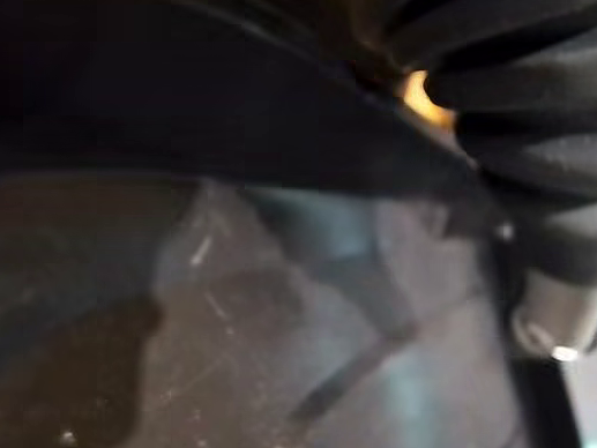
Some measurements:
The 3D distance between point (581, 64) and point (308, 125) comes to 4.9 centimetres.
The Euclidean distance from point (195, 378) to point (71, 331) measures 2.2 centimetres.
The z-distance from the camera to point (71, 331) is 5.9 centimetres.
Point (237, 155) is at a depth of 7.2 centimetres.
